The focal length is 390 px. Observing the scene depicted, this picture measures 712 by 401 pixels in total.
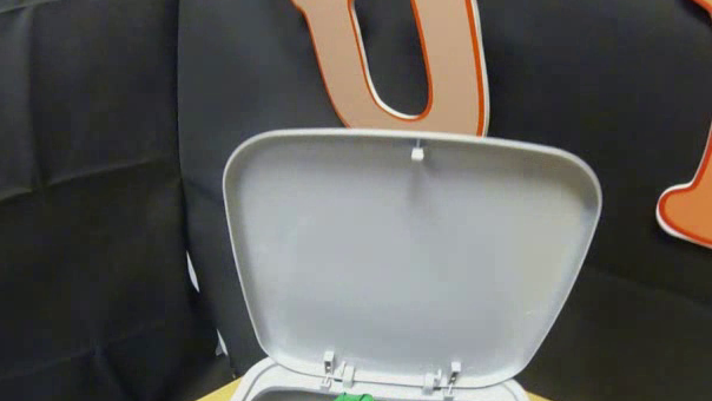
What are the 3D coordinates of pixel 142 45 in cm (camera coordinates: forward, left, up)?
(58.5, 39.8, 35.4)

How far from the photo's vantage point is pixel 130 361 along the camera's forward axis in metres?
0.67

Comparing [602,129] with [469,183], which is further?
[602,129]

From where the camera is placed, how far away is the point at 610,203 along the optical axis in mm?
327

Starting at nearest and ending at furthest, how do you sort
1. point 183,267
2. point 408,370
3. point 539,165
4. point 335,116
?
point 539,165, point 408,370, point 335,116, point 183,267

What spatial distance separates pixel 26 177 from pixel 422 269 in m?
0.66

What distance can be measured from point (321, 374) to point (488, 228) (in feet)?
0.55

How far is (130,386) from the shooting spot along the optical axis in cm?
66.7

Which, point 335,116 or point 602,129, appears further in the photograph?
point 335,116

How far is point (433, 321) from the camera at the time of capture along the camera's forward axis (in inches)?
9.02

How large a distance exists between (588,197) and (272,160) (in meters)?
0.17

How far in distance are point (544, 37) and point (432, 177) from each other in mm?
254

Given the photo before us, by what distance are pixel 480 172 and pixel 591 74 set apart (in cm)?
22.9

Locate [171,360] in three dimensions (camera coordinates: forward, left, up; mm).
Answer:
(761, 451, -432)

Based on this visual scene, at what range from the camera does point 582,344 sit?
400 millimetres

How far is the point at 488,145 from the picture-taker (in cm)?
17.4

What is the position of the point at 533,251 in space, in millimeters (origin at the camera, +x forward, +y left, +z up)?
(200, -104, -31)

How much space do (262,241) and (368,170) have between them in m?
0.08

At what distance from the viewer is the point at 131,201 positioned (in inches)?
25.38

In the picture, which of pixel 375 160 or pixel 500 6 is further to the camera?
pixel 500 6

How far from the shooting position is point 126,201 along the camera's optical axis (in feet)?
2.09

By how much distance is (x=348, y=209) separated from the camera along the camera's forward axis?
0.20 m

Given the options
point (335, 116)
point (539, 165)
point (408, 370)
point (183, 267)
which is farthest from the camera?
point (183, 267)
